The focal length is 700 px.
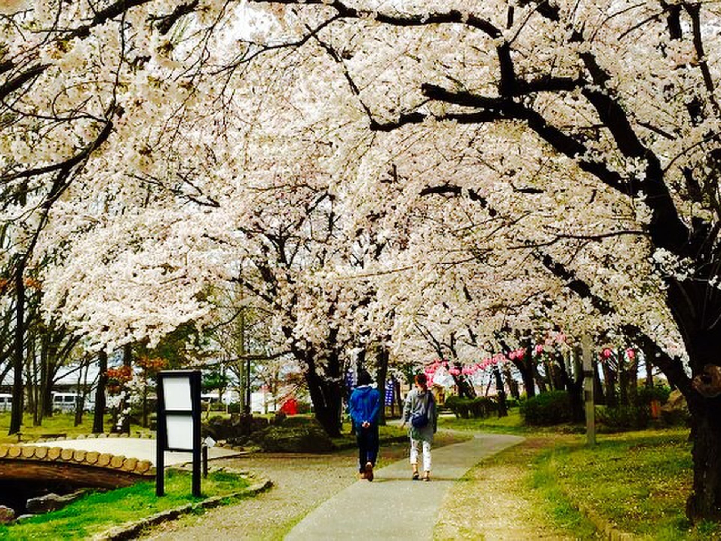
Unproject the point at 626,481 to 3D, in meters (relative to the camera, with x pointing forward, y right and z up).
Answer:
(8.32, 3.16, -2.49)

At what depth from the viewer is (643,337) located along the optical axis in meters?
8.98

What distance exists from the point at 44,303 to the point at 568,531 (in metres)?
12.7

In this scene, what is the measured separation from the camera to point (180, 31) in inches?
221

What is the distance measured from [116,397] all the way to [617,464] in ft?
63.7

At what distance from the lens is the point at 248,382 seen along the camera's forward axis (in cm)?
2988

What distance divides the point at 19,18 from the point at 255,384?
44.4 metres

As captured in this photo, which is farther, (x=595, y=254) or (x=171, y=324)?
(x=171, y=324)

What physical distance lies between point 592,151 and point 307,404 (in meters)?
40.5

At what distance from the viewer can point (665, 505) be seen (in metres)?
6.57

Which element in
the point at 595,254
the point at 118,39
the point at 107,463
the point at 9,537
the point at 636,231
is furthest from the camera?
the point at 107,463

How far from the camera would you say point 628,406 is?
791 inches

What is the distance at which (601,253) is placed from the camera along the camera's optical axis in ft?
28.1

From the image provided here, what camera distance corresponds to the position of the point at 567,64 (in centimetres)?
602

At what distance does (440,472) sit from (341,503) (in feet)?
11.2

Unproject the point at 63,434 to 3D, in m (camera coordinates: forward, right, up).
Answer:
(19.47, -8.24, -4.55)

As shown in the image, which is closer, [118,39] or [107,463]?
[118,39]

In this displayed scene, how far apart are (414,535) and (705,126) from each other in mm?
4289

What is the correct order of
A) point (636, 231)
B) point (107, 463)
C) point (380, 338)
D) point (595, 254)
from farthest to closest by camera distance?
point (380, 338), point (107, 463), point (595, 254), point (636, 231)

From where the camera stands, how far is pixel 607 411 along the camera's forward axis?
20484mm

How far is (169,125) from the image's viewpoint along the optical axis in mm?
5703

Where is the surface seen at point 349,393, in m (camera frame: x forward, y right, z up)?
(19.22, -0.31, -3.38)
